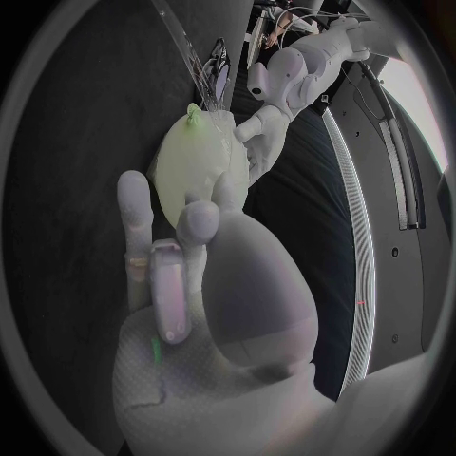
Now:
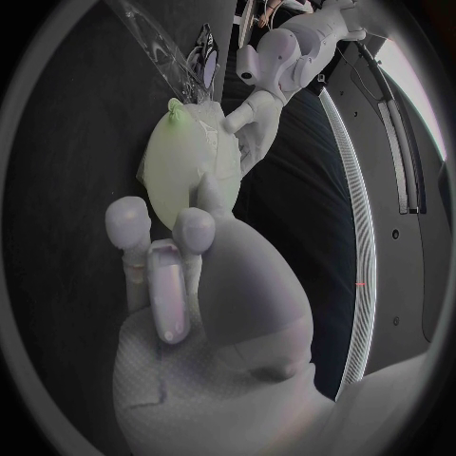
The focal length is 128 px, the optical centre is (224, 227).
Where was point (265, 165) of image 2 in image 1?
[268, 181]
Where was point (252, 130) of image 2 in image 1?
[259, 143]
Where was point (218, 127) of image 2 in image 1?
[231, 134]
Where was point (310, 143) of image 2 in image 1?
[312, 162]
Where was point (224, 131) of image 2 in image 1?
[236, 139]
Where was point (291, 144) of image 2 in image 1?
[293, 162]
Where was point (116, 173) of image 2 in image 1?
[129, 166]
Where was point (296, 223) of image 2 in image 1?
[297, 240]
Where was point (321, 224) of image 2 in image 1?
[321, 242]
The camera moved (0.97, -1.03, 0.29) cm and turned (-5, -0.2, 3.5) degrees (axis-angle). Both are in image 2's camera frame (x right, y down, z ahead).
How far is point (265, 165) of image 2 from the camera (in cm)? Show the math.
Same point in image 1: (268, 181)
Lens distortion: too large to triangulate
Estimated depth ≈ 92.7 cm
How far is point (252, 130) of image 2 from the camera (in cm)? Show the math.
Same point in image 1: (259, 143)
Lens distortion: too large to triangulate
Estimated depth ≈ 20.7 cm
